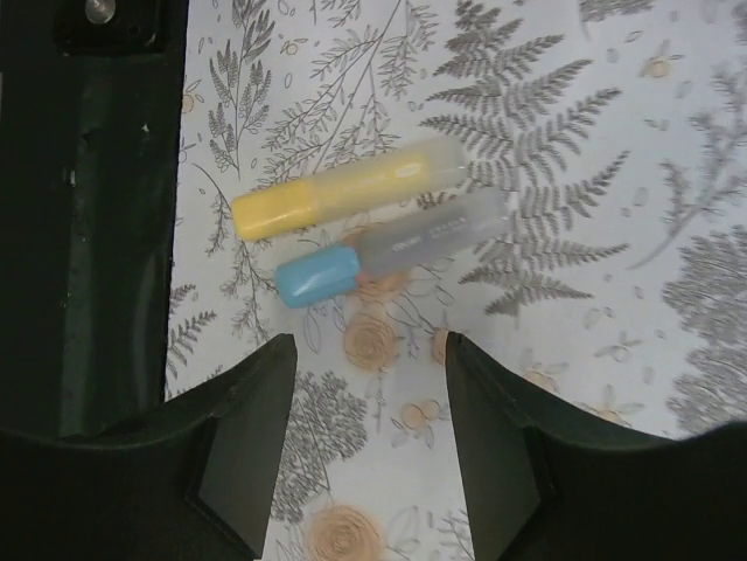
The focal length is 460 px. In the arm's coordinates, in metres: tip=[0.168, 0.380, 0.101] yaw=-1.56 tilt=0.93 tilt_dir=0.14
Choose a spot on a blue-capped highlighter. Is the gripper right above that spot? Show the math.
Blue-capped highlighter: at (437, 233)
Spot straight below the gripper: (400, 331)
Gap right in the picture ≈ 0.019 m
Gap up in the picture ≈ 0.048 m
Picture right, in the arm's axes = (cos(yaw), sin(yaw)) = (cos(-1.56), sin(-1.56)) = (0.011, -1.000)
Picture up, in the arm's axes = (-sin(yaw), cos(yaw)) = (1.000, 0.011)
Move = gap right × picture right + gap up × picture up = 0.019 × (0.011, -1.000) + 0.048 × (1.000, 0.011) = (0.048, -0.018) m
Goal = tip + move = (0.168, 0.380) + (0.048, -0.018) = (0.216, 0.362) m
Distance to move = √(0.048² + (-0.018)²) = 0.051 m
Lined up (within 0.02 m)? 0.051 ≥ 0.02, so no
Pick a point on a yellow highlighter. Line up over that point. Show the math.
Yellow highlighter: at (341, 192)
Spot straight below the gripper: (400, 331)
Gap right in the picture ≈ -0.026 m
Gap up in the picture ≈ 0.067 m
Picture right, in the arm's axes = (cos(yaw), sin(yaw)) = (cos(-1.56), sin(-1.56)) = (0.011, -1.000)
Picture up, in the arm's axes = (-sin(yaw), cos(yaw)) = (1.000, 0.011)
Move = gap right × picture right + gap up × picture up = -0.026 × (0.011, -1.000) + 0.067 × (1.000, 0.011) = (0.067, 0.027) m
Goal = tip + move = (0.168, 0.380) + (0.067, 0.027) = (0.235, 0.407) m
Distance to move = √(0.067² + 0.027²) = 0.072 m
Lined up to begin with (within 0.02 m)? 0.072 ≥ 0.02, so no
